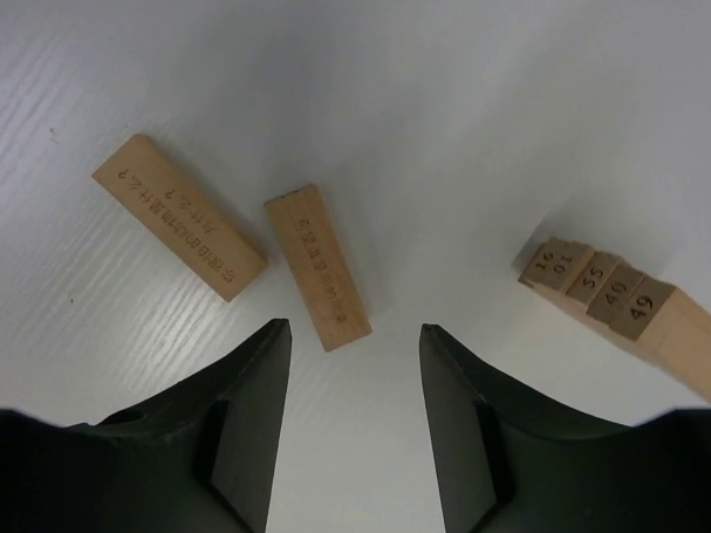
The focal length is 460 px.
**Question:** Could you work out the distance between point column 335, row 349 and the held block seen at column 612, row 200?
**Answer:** not found

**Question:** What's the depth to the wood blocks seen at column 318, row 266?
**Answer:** 205 millimeters

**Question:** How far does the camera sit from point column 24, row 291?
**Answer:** 195 millimeters

